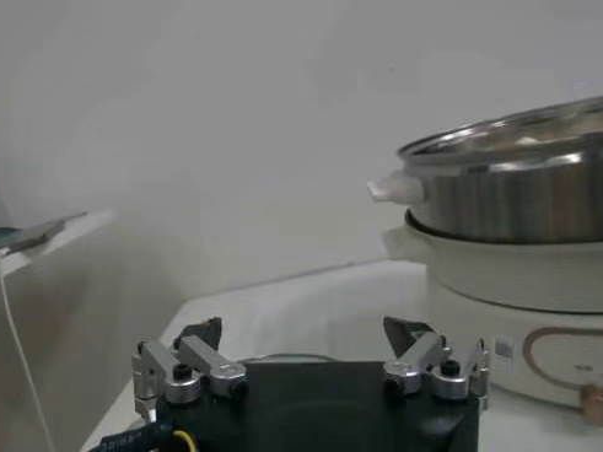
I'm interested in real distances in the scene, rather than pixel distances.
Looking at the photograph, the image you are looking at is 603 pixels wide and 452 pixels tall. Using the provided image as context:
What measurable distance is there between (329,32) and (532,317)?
547 mm

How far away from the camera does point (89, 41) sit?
68.5 cm

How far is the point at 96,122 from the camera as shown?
0.718 m

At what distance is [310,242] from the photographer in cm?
76.2

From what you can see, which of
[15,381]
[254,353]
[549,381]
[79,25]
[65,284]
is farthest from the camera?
[15,381]

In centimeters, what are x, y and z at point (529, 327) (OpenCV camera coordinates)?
(17.6, 7.8, 31.6)

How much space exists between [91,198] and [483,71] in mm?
735

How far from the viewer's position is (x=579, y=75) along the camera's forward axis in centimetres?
68.0

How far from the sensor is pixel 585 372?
302 mm

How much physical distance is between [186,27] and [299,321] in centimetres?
52.1

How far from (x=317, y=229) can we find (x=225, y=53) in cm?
34.8

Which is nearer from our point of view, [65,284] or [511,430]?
[511,430]

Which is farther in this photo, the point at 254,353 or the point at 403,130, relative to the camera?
the point at 403,130

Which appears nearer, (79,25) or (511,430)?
(511,430)

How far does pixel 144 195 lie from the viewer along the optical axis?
29.44 inches

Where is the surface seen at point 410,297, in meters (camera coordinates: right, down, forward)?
(0.158, 0.104, 0.593)

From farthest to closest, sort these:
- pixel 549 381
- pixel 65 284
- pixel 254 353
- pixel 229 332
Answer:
1. pixel 65 284
2. pixel 229 332
3. pixel 254 353
4. pixel 549 381

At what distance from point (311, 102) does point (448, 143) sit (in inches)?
11.38

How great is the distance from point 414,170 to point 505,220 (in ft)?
0.317

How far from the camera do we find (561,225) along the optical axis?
281 millimetres

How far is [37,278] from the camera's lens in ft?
2.597

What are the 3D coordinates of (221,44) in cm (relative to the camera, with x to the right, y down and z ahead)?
(-13.7, -30.8, 68.3)

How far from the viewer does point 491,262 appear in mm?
323
